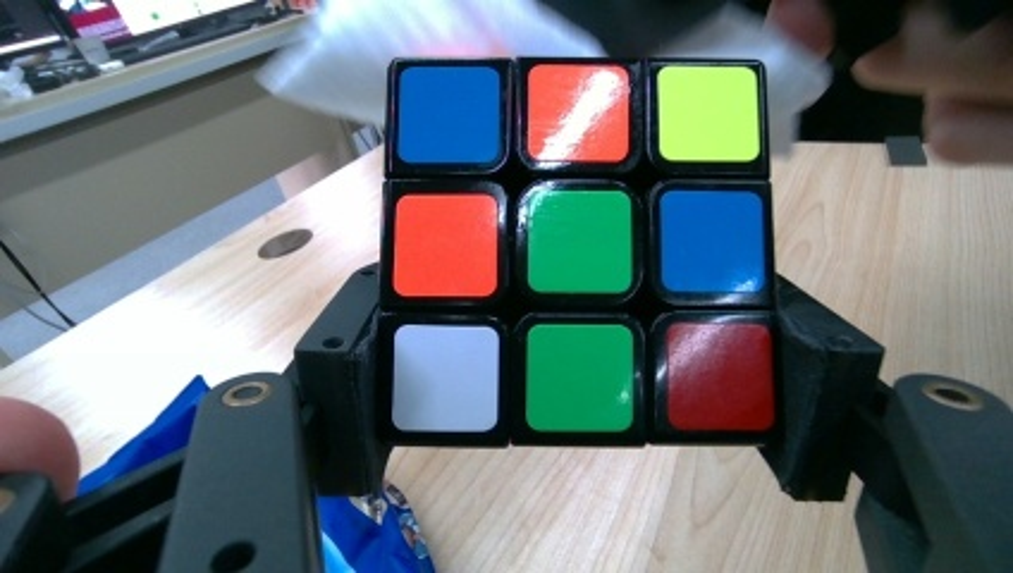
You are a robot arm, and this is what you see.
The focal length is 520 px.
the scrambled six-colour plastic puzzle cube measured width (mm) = 62
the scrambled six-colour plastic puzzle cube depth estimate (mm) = 80
